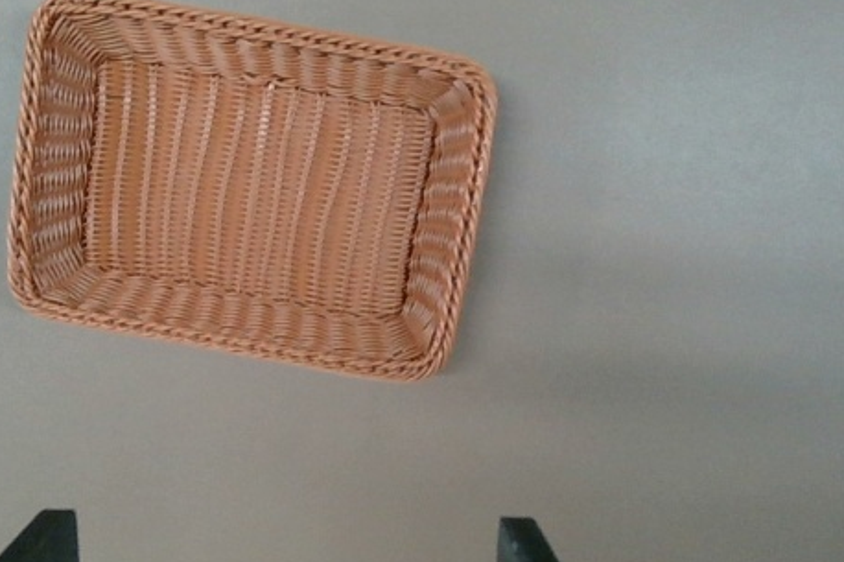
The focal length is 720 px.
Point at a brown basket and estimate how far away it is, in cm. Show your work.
Location: (240, 185)
Edge pixels: (18, 143), (473, 226)
Size in the image = √((473 - 18)² + (226 - 143)²) = 463 px
True size ≈ 34.4 cm
Distance from the camera = focal length × true size / size in the image = 720 × 34.4 / 463 = 53.5 cm
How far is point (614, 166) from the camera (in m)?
0.58
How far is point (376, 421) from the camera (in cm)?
62.1
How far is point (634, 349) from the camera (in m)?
0.61
